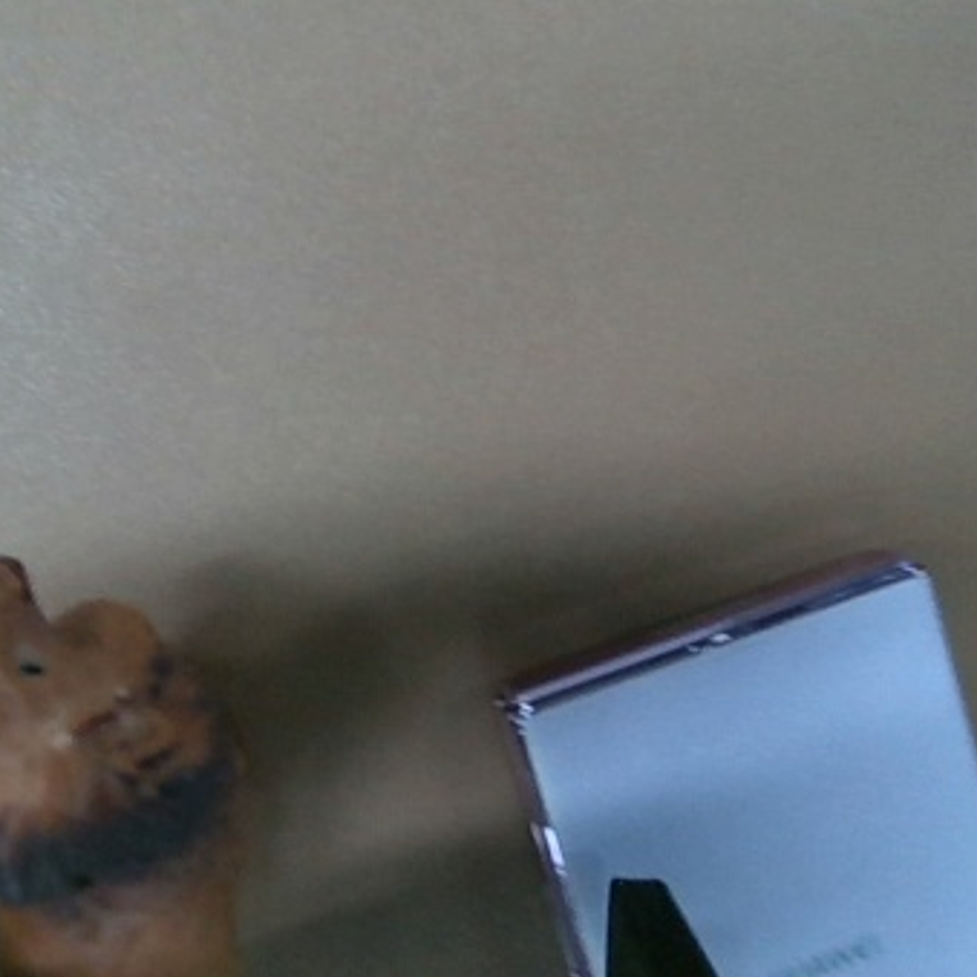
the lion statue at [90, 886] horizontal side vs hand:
Left.
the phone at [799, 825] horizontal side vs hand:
Right.
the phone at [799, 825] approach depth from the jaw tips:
0.6 inches.
